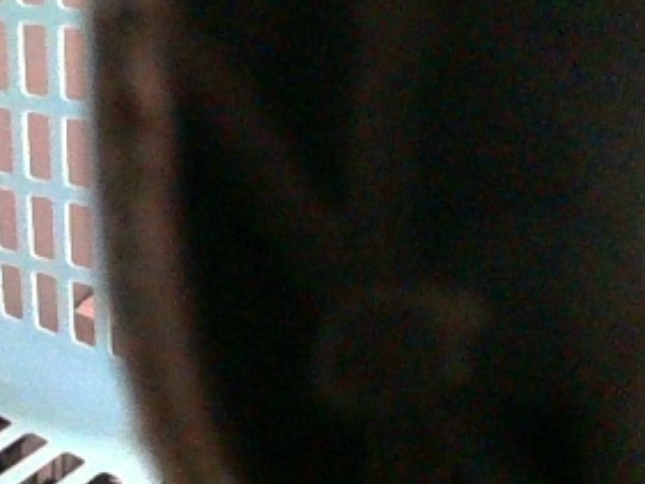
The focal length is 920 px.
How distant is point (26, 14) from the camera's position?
0.26 metres

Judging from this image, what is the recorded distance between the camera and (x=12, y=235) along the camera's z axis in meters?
0.29

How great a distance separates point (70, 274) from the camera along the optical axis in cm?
29.0

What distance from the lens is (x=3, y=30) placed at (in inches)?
10.59
